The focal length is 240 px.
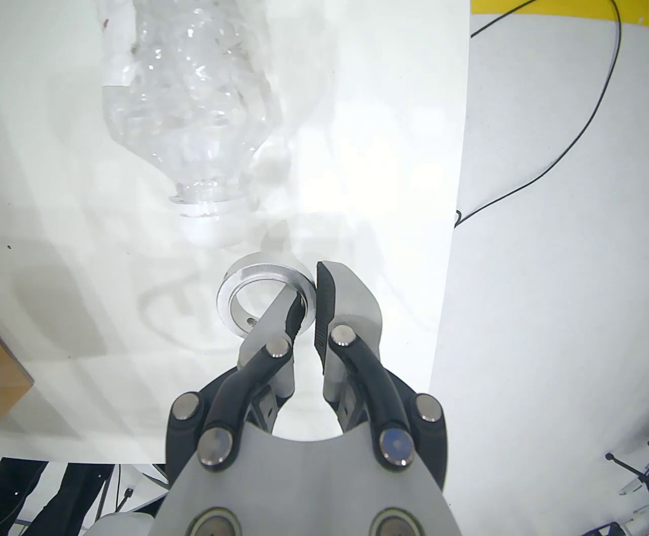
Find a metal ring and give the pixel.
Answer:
(263,269)

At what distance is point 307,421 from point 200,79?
271 millimetres

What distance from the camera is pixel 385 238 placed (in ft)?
0.499

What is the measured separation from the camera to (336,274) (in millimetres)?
109

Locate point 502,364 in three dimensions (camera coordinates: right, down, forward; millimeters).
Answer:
(754, 391, 964)

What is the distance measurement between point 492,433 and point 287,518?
1610 millimetres

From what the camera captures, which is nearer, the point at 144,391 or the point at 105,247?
the point at 105,247

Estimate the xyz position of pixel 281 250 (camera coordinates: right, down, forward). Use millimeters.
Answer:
(-23, -10, 154)

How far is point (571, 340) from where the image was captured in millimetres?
933

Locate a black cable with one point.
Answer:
(555, 161)

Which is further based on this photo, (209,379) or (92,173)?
(209,379)

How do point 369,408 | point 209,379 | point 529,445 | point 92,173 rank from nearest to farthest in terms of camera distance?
point 369,408, point 92,173, point 209,379, point 529,445

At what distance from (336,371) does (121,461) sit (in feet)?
1.180

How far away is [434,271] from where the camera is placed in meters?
0.164

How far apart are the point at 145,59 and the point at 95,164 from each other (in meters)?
0.082

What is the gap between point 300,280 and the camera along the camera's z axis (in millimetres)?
118

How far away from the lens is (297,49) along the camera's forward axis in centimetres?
10.6

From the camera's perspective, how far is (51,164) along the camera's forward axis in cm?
12.4

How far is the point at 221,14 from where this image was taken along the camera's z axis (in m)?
0.079

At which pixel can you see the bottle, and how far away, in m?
(187, 101), 0.085 m
